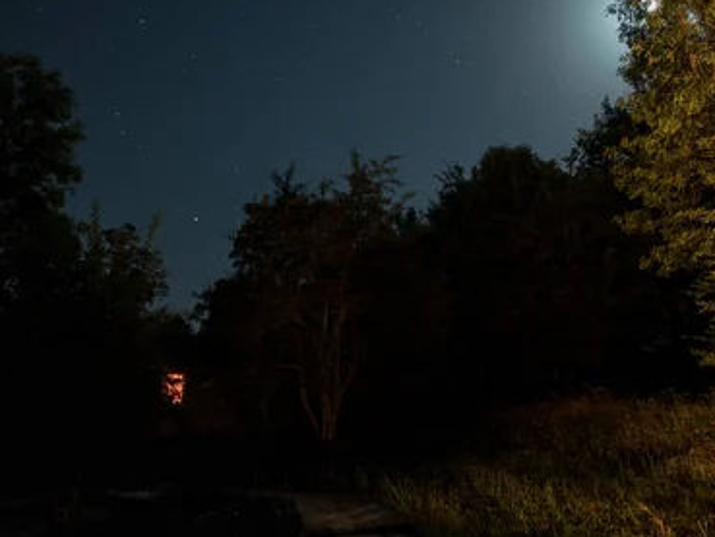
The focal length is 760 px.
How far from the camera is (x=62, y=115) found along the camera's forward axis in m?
14.8

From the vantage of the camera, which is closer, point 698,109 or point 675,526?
point 675,526

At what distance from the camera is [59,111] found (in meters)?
14.7

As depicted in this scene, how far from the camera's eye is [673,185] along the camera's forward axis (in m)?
11.9

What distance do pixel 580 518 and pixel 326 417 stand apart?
16.0 meters

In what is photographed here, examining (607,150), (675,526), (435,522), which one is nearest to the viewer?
(675,526)

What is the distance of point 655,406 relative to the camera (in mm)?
16200

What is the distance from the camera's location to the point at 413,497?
12.0 meters

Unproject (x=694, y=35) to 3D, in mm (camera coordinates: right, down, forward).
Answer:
(5190, -3574, 11491)

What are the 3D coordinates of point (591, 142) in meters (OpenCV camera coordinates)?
(9.91, -5.30, 31.70)

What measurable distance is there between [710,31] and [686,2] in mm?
590

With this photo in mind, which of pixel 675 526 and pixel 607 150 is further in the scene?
pixel 607 150

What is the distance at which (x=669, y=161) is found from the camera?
11.9 meters

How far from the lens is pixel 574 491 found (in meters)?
10.3

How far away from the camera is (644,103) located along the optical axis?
1187 centimetres

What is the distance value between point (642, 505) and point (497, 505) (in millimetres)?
2316

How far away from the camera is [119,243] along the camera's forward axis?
24.6 meters

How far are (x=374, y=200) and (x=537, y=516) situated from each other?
1572 centimetres

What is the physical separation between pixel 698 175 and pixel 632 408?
21.7 feet

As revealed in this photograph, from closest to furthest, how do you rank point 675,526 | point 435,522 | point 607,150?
point 675,526 → point 435,522 → point 607,150

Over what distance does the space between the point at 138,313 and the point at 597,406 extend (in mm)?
11486

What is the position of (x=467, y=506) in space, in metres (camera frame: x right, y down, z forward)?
(1.59, 3.42, 10.79)
